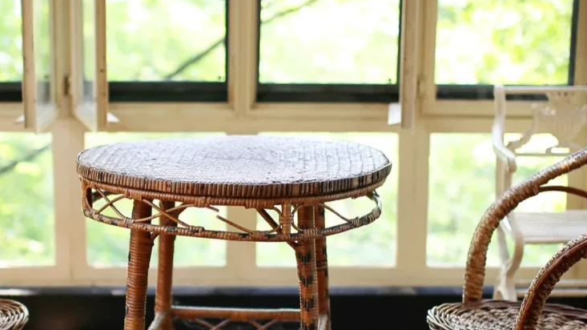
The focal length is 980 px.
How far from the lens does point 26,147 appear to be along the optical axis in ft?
12.1

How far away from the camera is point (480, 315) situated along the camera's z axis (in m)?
2.43

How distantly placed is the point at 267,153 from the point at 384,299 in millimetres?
1407

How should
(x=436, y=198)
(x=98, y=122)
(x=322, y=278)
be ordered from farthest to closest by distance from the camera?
(x=436, y=198) → (x=98, y=122) → (x=322, y=278)

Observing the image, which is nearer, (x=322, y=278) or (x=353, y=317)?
(x=322, y=278)

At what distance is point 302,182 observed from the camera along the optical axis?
78.0 inches

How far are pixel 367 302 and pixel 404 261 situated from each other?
24 cm

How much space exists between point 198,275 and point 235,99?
2.25ft

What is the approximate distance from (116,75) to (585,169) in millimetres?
1805

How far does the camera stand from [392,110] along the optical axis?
336cm

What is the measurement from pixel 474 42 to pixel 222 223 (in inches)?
45.6

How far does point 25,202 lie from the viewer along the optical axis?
3762mm

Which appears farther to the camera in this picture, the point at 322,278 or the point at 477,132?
the point at 477,132

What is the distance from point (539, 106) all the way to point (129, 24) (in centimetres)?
152

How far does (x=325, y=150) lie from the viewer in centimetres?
247

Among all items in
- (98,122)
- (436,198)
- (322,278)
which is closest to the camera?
(322,278)

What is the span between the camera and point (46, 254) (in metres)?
3.83

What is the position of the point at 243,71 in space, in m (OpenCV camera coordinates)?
(-0.19, -0.35, 3.64)

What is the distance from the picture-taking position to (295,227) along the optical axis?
2085mm

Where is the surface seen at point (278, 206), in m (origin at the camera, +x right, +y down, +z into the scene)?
(-0.03, 0.09, 2.12)

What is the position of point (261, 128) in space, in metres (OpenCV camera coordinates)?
(-0.12, -0.14, 3.68)

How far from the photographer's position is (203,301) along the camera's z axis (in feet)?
11.8

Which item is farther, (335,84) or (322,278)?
(335,84)
